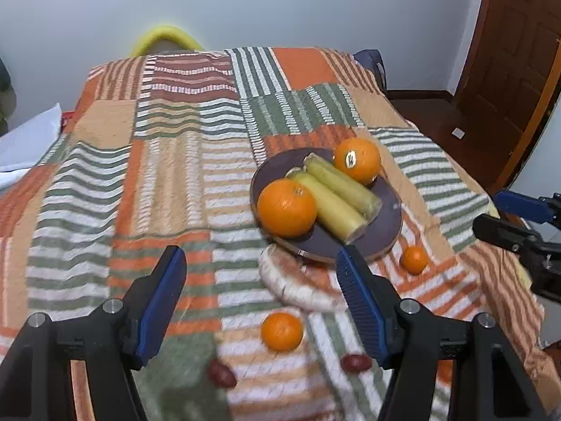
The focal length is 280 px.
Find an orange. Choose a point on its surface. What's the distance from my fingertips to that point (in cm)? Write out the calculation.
Where the fingertips would meet: pixel (262, 251), depth ≈ 13.1 cm
Orange: pixel (285, 206), depth ≈ 27.2 cm
Ahead = object depth - fingertip depth = 27.2 - 13.1 = 14.1 cm
Right of the fingertips ≈ 2.2 cm
Down from the fingertips ≈ -0.8 cm
Straight-line distance = sqrt(ahead^2 + right^2 + down^2) = sqrt(14.1^2 + 2.2^2 + (-0.8)^2) = 14.3 cm
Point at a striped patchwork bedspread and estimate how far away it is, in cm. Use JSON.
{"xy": [159, 154], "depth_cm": 39.4}
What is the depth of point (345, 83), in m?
0.560
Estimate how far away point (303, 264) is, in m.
0.285
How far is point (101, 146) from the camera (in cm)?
39.4
